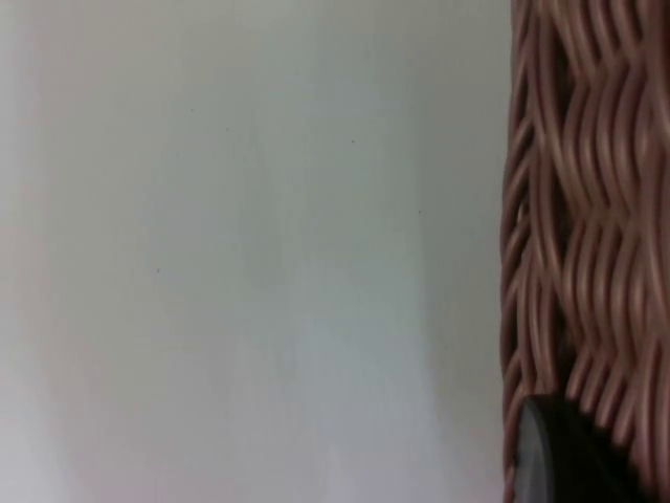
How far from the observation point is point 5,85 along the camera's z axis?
0.697 feet

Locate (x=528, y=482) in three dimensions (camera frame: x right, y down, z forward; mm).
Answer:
(32, 37, 111)

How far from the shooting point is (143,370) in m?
0.229

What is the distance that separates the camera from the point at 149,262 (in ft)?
0.752

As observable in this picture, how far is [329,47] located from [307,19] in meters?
0.013

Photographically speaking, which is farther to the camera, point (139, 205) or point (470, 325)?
point (470, 325)

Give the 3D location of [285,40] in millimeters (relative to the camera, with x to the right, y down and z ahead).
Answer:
(-21, -85, 248)

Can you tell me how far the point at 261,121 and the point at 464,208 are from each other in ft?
0.310

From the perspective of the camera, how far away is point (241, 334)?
0.794 ft

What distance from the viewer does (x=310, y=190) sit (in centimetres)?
25.2

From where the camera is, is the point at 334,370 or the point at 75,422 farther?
the point at 334,370

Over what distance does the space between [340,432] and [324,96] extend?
133 millimetres

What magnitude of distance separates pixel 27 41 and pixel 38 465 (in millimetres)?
141

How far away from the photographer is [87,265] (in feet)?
0.728

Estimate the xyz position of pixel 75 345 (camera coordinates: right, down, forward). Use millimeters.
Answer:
(-90, 28, 220)

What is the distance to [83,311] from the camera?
22.1cm

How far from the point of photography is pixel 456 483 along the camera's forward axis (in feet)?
0.915

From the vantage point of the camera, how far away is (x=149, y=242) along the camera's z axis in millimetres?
229

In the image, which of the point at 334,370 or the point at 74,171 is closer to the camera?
the point at 74,171

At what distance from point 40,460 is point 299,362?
0.312 feet

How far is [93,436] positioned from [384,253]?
12.8 cm
